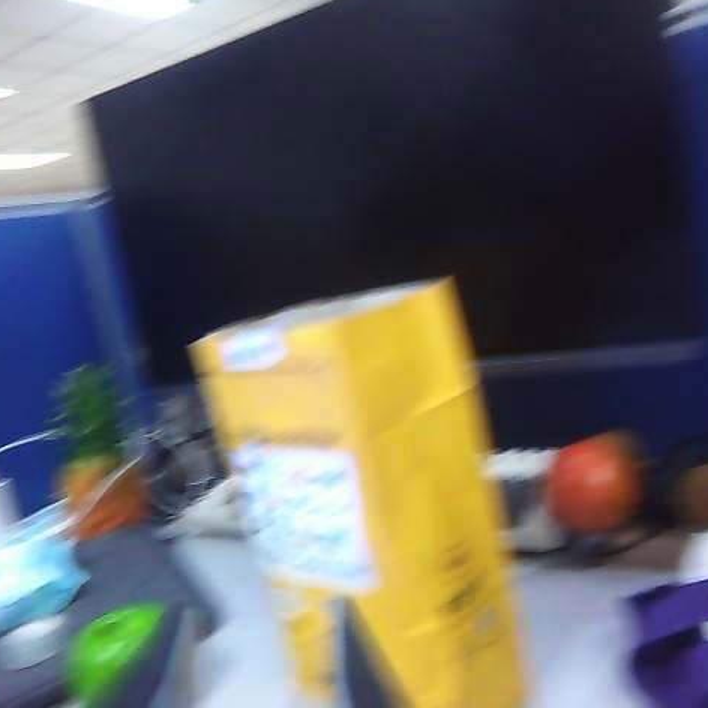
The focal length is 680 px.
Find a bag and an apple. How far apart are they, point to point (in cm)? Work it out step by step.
Bag: pixel (365, 485), depth ~ 38.4 cm
Apple: pixel (117, 648), depth ~ 50.0 cm
Difference across the image ~ 22.5 cm
Depth difference = 50.0 - 38.4 = 11.6 cm
Total distance = sqrt(difference across the image**2 + depth difference**2) = sqrt(22.5**2 + 11.6**2) = 25.3 cm
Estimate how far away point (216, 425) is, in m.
0.906
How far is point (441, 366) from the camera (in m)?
0.418
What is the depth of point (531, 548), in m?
0.621
